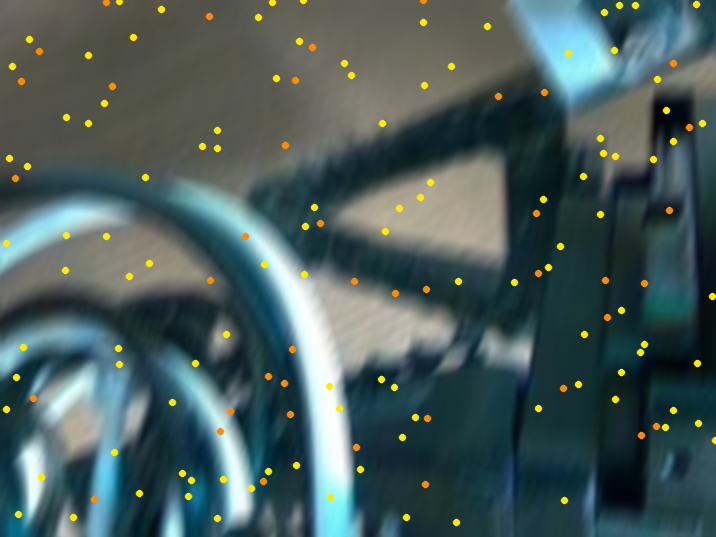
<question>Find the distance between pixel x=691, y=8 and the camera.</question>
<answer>136 millimetres</answer>
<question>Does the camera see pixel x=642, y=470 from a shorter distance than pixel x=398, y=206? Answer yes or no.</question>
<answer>Yes</answer>
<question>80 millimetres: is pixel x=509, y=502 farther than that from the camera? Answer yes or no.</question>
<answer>Yes</answer>
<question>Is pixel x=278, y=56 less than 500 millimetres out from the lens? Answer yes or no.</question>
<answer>Yes</answer>
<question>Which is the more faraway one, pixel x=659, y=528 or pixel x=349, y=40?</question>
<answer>Pixel x=349, y=40</answer>
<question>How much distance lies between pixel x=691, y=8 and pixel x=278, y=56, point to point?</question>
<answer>183 millimetres</answer>
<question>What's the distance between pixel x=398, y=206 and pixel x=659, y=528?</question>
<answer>199 millimetres</answer>
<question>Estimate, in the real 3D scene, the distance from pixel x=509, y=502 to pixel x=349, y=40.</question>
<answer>215 millimetres</answer>
